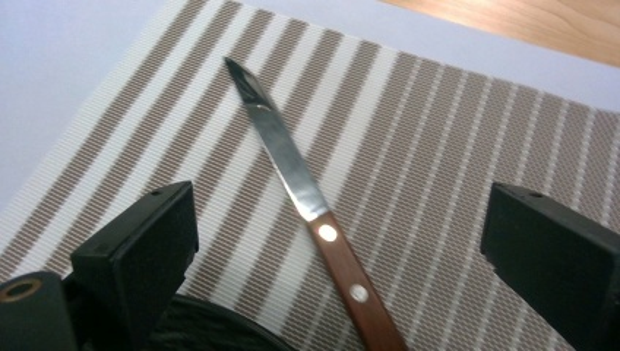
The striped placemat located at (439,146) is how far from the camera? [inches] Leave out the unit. 6.3
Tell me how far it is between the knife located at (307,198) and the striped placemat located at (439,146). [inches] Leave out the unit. 2.8
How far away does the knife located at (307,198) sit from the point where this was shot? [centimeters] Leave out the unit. 15.1
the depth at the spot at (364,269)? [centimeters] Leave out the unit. 13.4
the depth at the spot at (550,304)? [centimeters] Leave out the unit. 7.3
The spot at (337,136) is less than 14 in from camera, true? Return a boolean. true
